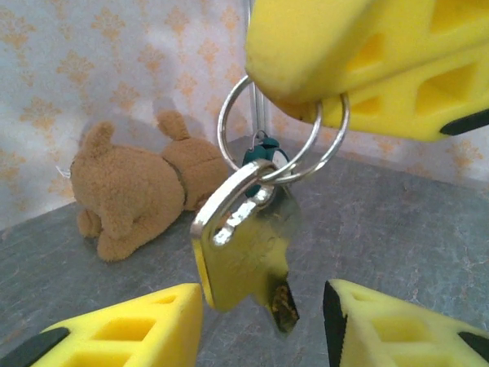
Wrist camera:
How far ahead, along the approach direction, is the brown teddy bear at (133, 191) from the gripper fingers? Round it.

27 cm in the pointing direction.

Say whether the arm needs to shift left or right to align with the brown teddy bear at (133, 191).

The brown teddy bear at (133, 191)? left.

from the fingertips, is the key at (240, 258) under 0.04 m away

yes

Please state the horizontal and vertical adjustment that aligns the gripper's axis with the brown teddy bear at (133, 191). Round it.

Shift 16 cm to the left and 11 cm down.

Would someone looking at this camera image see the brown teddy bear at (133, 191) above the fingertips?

Yes.

